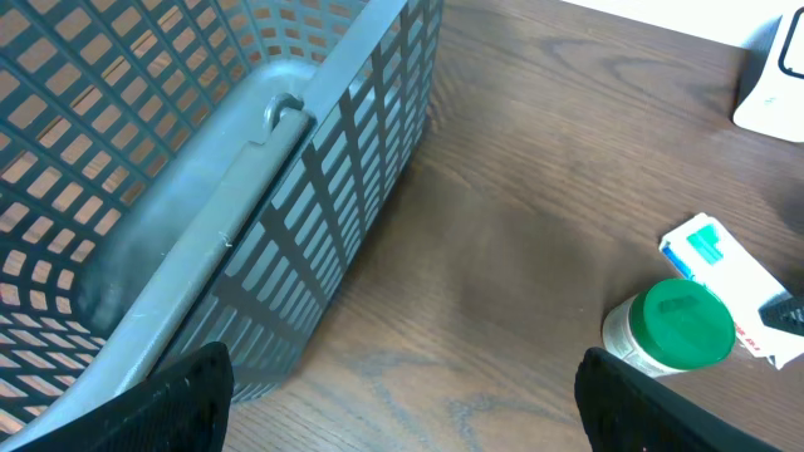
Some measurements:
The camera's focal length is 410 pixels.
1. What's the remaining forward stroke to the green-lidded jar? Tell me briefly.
Roughly 163 mm ahead of the tips.
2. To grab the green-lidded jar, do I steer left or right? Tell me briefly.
Right, judging by the image.
